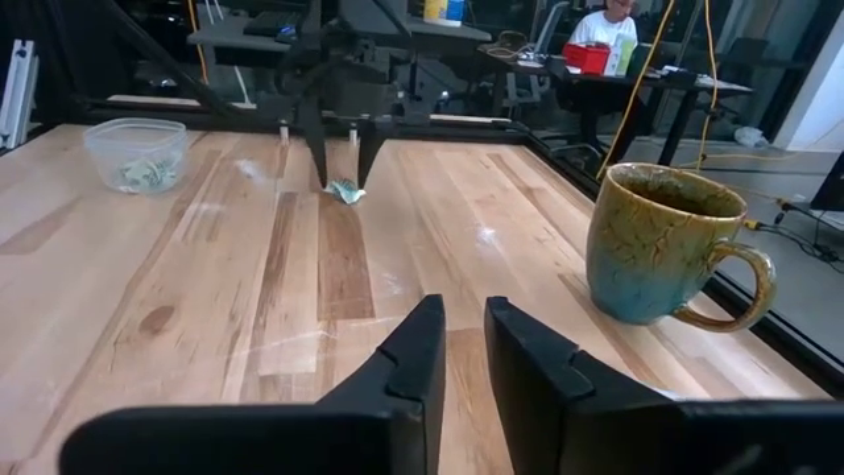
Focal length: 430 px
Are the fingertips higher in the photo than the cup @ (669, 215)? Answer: No.
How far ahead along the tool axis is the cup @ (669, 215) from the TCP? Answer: 7.1 inches more.
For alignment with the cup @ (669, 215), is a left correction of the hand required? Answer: No
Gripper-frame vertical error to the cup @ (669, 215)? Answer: You'd move 1.2 inches down.
